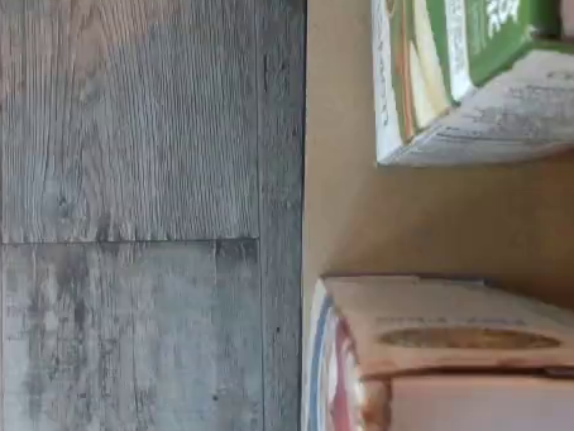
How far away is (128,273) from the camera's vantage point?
39.1cm

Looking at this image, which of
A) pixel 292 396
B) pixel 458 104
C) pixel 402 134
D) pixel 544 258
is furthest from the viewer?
pixel 292 396

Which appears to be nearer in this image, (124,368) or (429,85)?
(429,85)

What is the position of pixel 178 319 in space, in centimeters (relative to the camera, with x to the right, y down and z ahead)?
(-5.5, 5.3, 38.8)

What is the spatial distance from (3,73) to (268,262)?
0.167 meters

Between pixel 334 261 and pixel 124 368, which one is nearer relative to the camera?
pixel 334 261

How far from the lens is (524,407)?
108mm

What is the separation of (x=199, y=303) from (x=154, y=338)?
0.093 feet

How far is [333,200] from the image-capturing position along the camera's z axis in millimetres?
307

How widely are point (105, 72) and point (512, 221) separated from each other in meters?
0.219

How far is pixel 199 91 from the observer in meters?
0.392

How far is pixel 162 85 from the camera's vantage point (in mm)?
393

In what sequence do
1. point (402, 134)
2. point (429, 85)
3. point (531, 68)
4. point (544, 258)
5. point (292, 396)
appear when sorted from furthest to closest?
1. point (292, 396)
2. point (544, 258)
3. point (402, 134)
4. point (429, 85)
5. point (531, 68)

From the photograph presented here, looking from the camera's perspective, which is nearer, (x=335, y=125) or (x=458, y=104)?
(x=458, y=104)

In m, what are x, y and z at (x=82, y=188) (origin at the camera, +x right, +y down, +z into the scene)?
(-0.105, -0.014, 0.393)

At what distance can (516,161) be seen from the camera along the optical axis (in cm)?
29.1

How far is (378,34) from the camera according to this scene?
263 millimetres

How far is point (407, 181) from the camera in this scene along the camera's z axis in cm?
30.4

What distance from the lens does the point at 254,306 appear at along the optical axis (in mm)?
386

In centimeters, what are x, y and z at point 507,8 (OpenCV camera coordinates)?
(3.2, -3.0, 11.2)

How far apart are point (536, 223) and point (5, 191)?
0.856 ft

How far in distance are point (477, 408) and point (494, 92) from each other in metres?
0.060

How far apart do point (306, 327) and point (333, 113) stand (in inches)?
3.44
